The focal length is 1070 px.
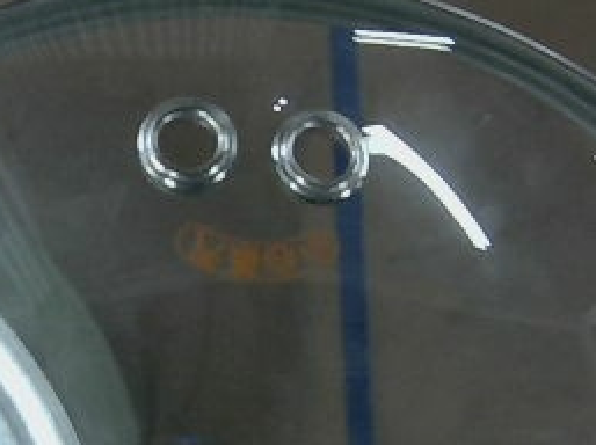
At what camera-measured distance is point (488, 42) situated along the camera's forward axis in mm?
202

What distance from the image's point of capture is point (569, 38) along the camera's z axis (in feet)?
1.31

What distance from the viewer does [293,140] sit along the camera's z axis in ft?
0.75

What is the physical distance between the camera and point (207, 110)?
8.64 inches

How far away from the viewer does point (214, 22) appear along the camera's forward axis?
7.90 inches

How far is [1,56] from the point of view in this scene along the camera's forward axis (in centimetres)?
19.2

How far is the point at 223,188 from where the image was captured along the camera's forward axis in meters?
0.24

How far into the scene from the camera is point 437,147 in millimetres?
224

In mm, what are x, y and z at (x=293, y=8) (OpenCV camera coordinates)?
(-1, -39, 200)

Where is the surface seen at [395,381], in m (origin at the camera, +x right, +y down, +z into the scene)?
(0.030, 0.050, 0.342)

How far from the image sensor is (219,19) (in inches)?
7.88
